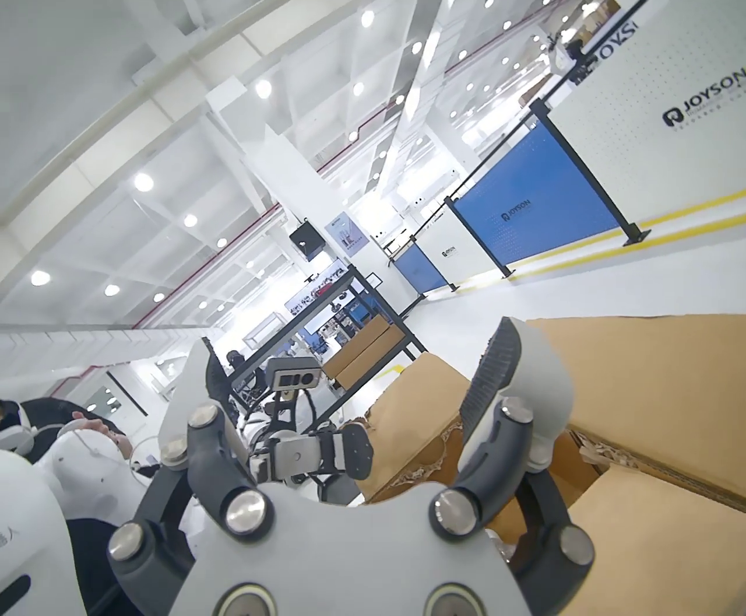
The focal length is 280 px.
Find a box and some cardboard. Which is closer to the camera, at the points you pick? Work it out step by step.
Box: at (366, 336), depth ≈ 103.5 cm
Cardboard: at (659, 388), depth ≈ 20.0 cm
Comparison: 20.0 < 103.5
Closer: cardboard
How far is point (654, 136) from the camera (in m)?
1.358
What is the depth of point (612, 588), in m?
0.152
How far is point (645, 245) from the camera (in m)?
1.645
